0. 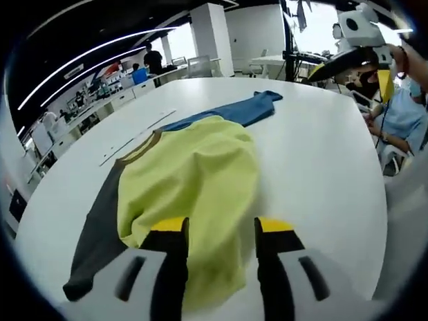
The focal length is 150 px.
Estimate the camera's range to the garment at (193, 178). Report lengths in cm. ~16.1 centimetres
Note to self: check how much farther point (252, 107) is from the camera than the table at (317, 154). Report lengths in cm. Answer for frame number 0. ~14.9 centimetres
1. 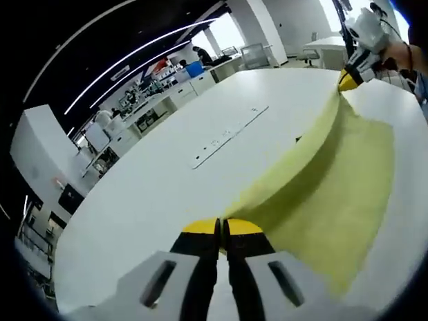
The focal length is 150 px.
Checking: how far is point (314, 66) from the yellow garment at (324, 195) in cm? ~351.5 centimetres
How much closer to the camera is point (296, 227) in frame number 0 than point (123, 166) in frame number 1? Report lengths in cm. 52.3 centimetres
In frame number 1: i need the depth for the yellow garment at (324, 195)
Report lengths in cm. ~15.1 centimetres
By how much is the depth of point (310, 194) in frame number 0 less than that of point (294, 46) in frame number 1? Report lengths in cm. 282.3 centimetres
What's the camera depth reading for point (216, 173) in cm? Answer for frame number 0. ~16.2 centimetres
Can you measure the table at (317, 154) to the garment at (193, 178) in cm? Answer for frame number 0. ~19.9 centimetres
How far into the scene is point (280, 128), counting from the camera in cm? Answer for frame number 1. ~31.1 centimetres
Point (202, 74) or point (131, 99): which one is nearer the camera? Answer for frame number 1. point (202, 74)
